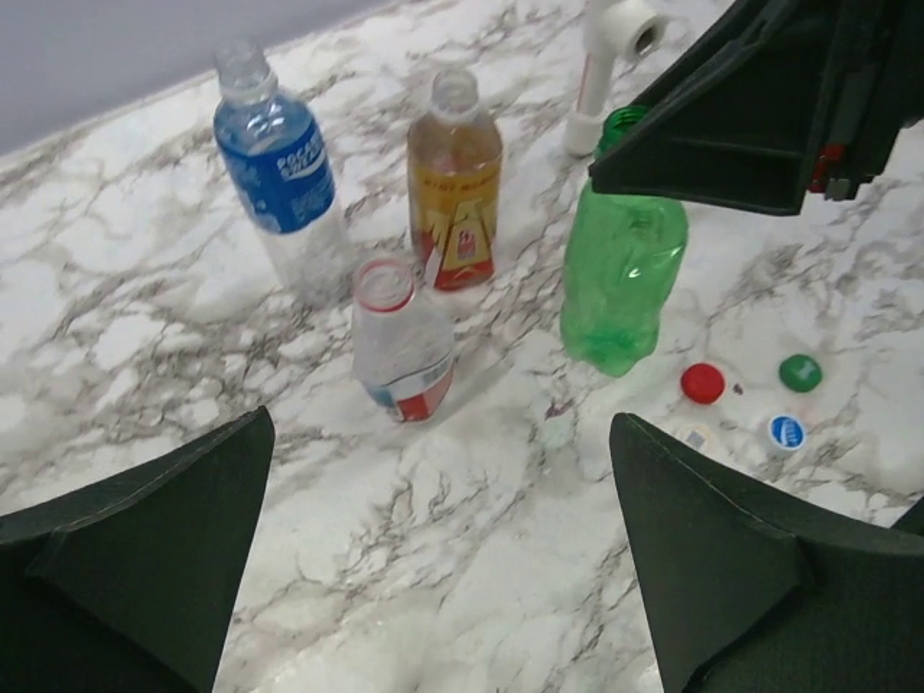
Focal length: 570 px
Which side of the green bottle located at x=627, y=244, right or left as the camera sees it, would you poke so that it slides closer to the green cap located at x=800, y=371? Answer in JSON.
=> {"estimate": "left"}
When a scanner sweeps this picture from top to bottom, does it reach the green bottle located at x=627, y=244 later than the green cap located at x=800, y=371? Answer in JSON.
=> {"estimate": "no"}
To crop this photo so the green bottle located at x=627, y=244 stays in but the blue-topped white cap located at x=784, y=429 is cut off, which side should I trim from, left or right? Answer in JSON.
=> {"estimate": "right"}
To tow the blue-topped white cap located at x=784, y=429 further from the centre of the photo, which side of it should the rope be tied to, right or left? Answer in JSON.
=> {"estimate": "right"}
